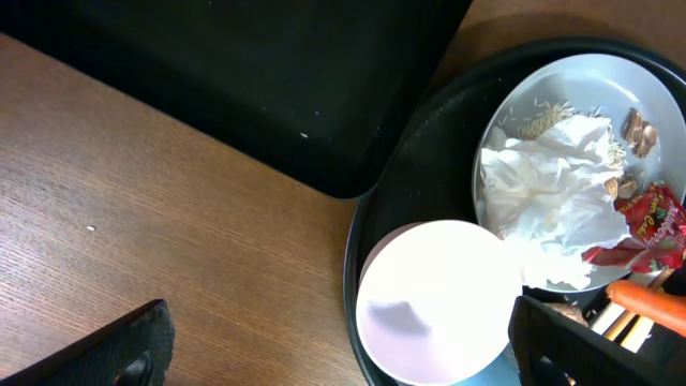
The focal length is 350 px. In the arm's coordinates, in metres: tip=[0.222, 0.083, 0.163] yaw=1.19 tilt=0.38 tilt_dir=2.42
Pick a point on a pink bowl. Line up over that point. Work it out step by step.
Pink bowl: pixel (429, 300)
Going straight down, the gripper lands at: (313, 214)
Offset right in the picture ≈ 0.089 m
Offset up in the picture ≈ -0.066 m
Picture right, in the arm's axes = (cos(yaw), sin(yaw)) = (cos(1.19), sin(1.19)) = (0.372, 0.928)
Picture up, in the arm's axes = (-sin(yaw), cos(yaw)) = (-0.928, 0.372)
Move = offset right * picture right + offset up * picture up = 0.089 * (0.372, 0.928) + (-0.066) * (-0.928, 0.372) = (0.094, 0.058) m
New position = tip + move = (0.222, 0.083) + (0.094, 0.058) = (0.316, 0.141) m
Distance to move = sqrt(0.094^2 + 0.058^2) = 0.110 m
Already lined up (within 0.02 m)? 0.110 >= 0.02, so no
